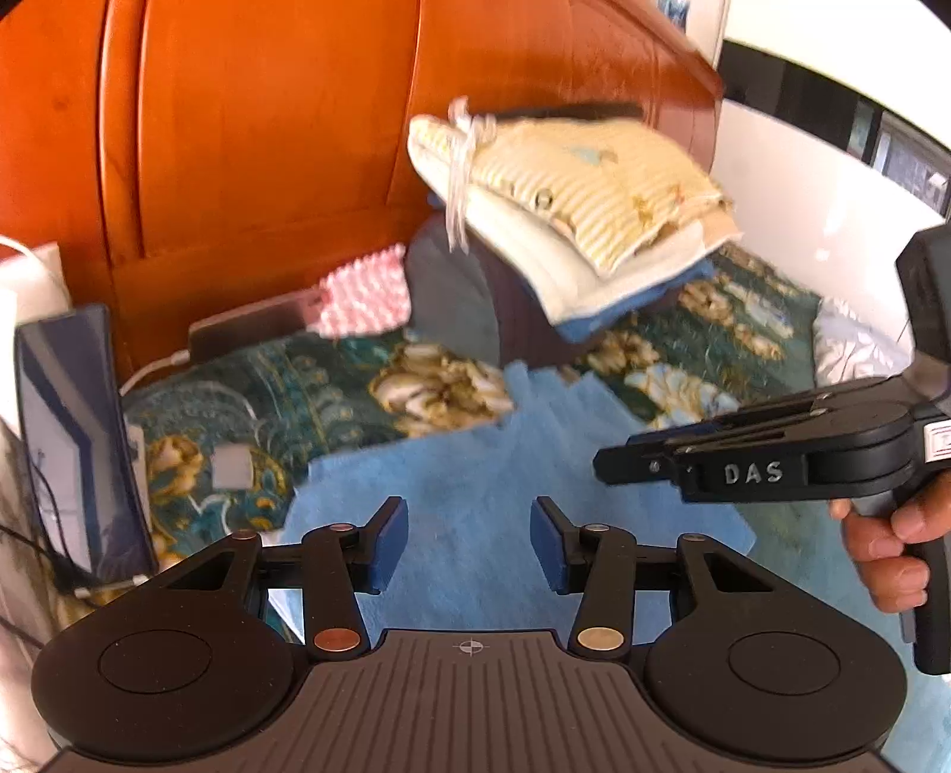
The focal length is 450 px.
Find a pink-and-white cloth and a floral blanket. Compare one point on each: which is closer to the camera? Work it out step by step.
Pink-and-white cloth: at (368, 294), depth ≈ 46.4 cm
Floral blanket: at (734, 339), depth ≈ 66.4 cm
Compare the depths: 46.4 < 66.4
Closer: pink-and-white cloth
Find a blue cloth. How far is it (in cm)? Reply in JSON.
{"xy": [467, 572], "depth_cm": 17.3}
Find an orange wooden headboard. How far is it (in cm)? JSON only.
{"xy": [209, 154], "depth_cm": 27.2}
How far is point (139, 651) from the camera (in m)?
0.046
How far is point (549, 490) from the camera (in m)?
0.205
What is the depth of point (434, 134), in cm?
37.9
